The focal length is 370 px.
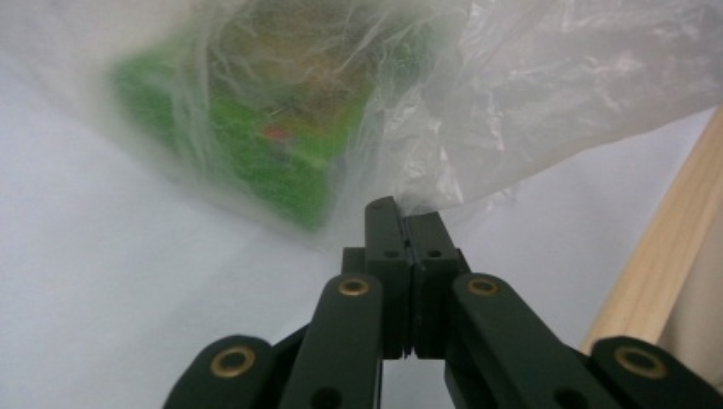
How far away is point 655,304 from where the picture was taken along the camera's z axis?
6.94 inches

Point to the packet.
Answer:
[273,145]

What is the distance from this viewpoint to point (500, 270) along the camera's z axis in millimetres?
166

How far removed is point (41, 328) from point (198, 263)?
0.186 ft

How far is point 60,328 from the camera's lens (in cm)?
13.4

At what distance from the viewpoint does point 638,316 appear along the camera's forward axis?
171 millimetres

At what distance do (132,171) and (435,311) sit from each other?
15.6 centimetres

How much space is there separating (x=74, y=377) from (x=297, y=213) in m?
0.10

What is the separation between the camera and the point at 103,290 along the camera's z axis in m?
0.14

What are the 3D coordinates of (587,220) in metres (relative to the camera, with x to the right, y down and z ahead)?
(0.115, 0.009, 0.185)

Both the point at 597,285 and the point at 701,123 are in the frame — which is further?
the point at 701,123

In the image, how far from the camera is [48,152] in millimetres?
170

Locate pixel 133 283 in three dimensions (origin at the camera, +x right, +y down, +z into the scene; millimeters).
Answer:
(-89, 32, 144)

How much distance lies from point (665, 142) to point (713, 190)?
0.133 feet

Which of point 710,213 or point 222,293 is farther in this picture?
point 710,213

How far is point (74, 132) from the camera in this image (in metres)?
0.17

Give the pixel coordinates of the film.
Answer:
(527,84)

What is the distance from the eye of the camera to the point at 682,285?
0.19 metres
